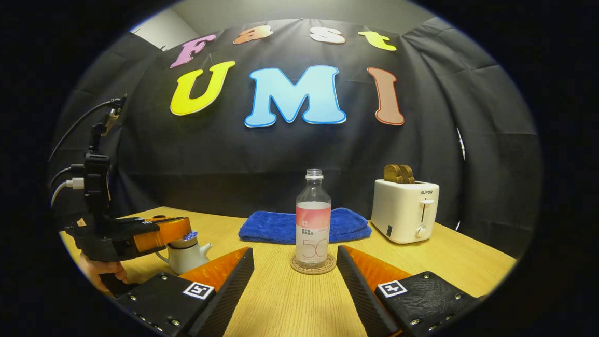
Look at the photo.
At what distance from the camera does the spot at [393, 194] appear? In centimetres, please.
That's 35.6 cm.
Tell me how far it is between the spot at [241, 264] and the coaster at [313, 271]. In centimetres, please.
It comes to 19.8 cm.
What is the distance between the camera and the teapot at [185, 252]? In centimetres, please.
Maybe 17.6 cm.
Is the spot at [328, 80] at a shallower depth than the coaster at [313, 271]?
no
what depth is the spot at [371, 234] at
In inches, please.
Estimated at 15.8 in.
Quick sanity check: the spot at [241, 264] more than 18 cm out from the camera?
no
